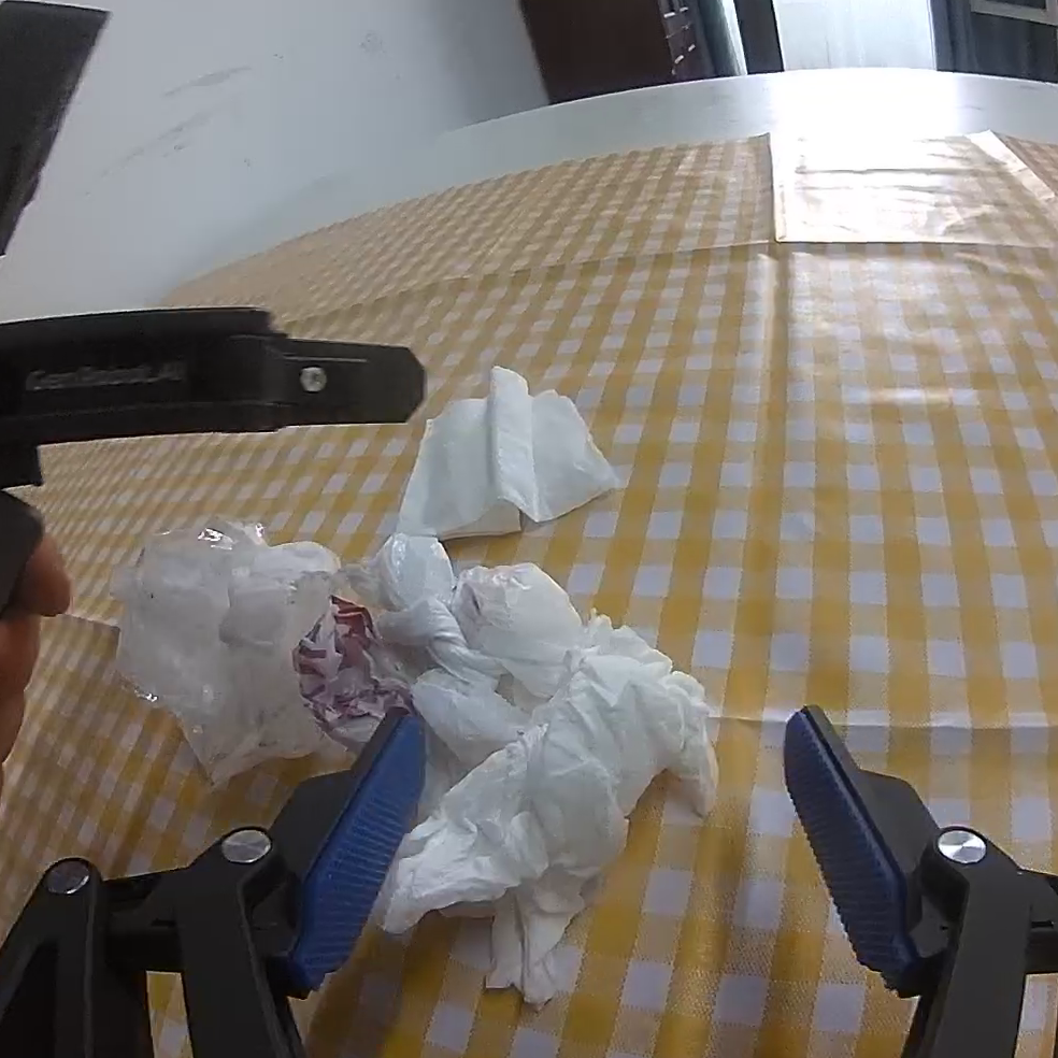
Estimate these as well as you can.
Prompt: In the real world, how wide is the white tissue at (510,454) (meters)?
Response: 0.075 meters.

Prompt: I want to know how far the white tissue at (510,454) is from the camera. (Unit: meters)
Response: 0.228 meters.

